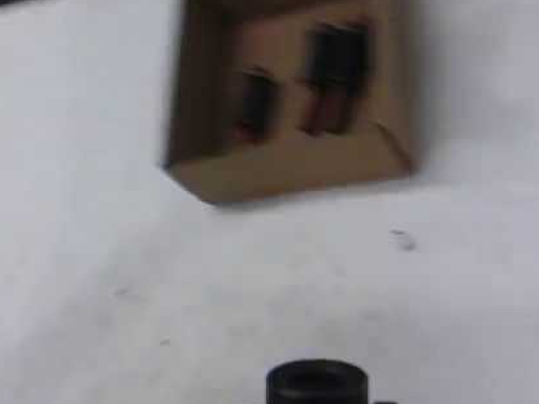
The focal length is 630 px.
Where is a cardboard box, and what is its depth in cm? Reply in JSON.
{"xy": [246, 18], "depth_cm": 47.9}
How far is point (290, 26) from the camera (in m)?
0.468
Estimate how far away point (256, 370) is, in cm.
40.6
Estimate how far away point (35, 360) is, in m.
0.514
